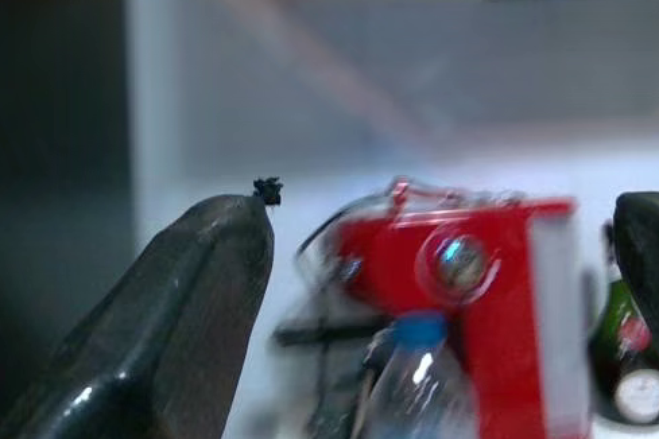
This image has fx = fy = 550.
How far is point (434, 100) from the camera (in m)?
0.77
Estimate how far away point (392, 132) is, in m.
0.76
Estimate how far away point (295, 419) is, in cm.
61.4
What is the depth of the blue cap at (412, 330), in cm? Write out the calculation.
Real span: about 3.2 cm
Edges: (392, 330), (445, 330)
Span in pixels = 445 - 392 = 53 px
Depth = focal length * real span / span in pixels = 550 * 3.2 / 53 = 33.2 cm
